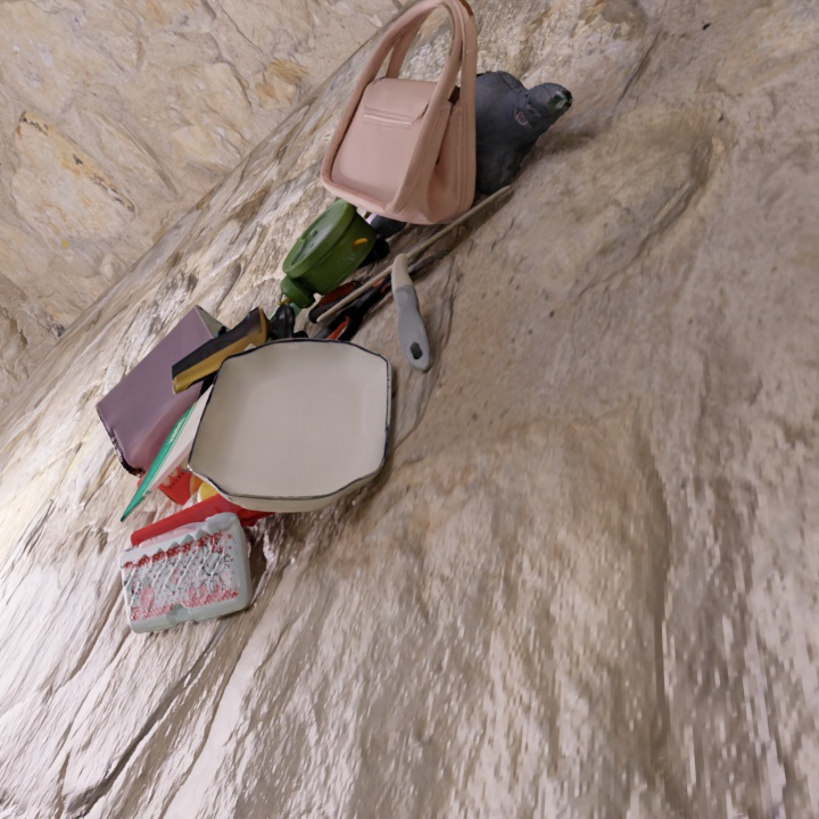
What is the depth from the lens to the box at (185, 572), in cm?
93.2
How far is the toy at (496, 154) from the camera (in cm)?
113.1
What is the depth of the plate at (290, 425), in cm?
90.1
